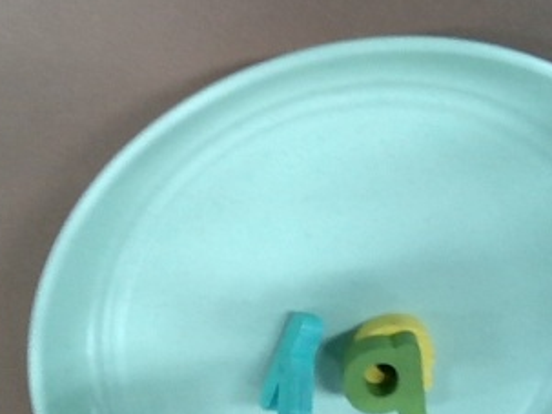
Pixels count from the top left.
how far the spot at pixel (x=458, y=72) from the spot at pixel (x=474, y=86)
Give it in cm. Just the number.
0.7

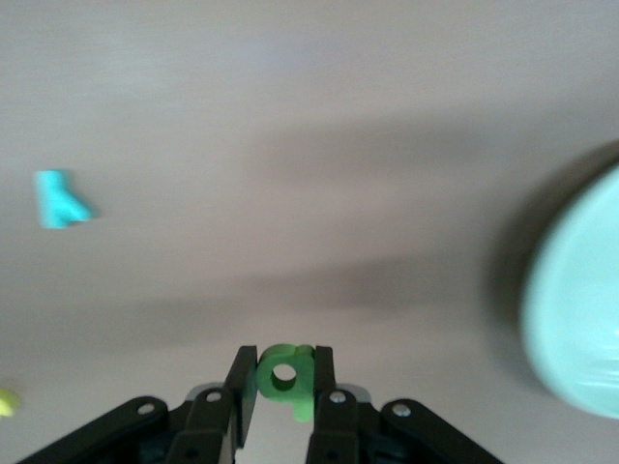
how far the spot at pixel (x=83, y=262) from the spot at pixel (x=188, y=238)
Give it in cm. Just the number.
7.0

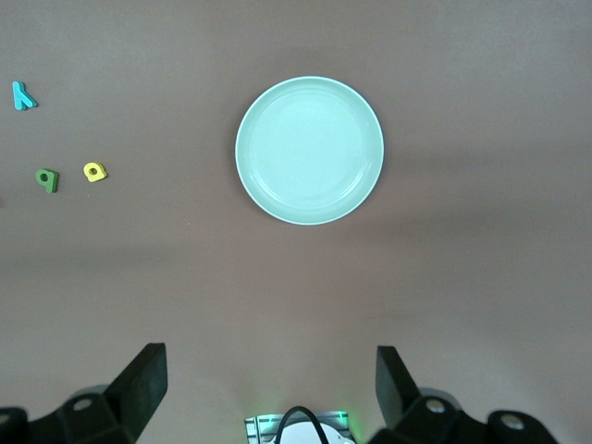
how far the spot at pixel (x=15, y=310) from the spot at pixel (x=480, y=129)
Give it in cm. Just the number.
77.1

